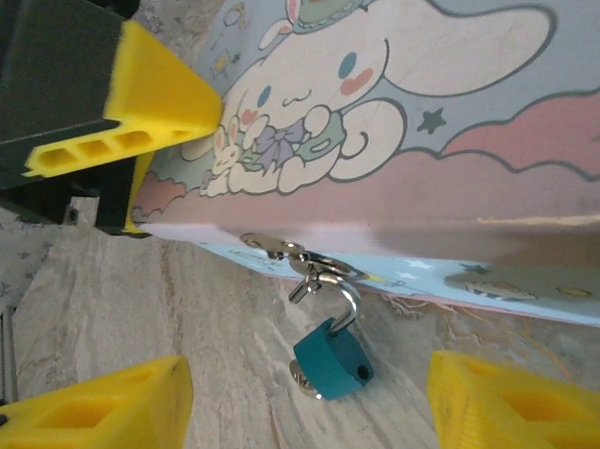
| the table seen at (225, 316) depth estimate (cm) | 21 |
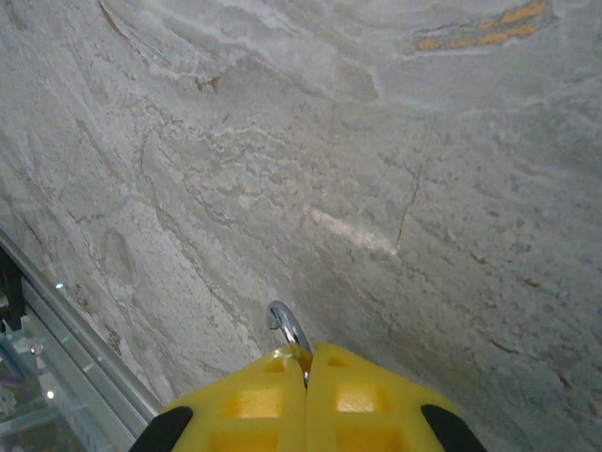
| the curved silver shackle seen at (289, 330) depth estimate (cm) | 10 |
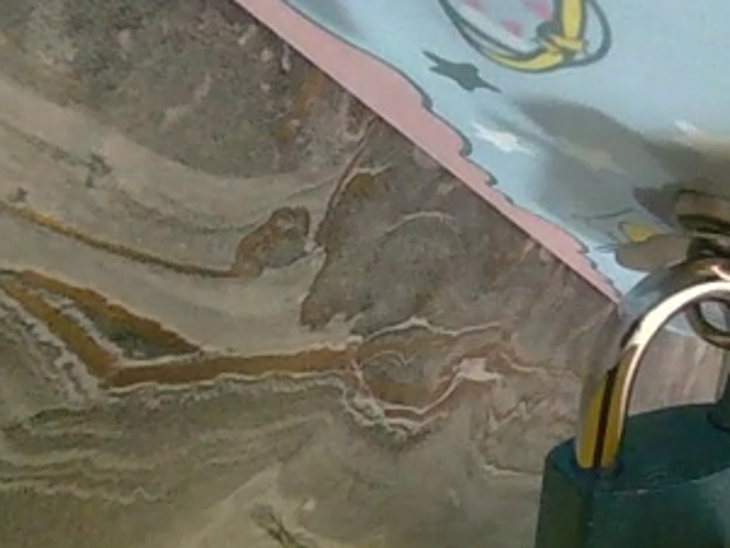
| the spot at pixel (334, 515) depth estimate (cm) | 13 |
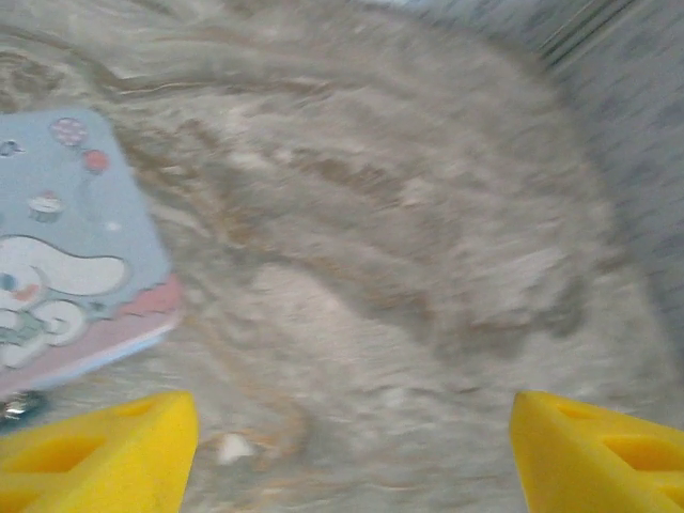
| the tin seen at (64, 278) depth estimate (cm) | 19 |
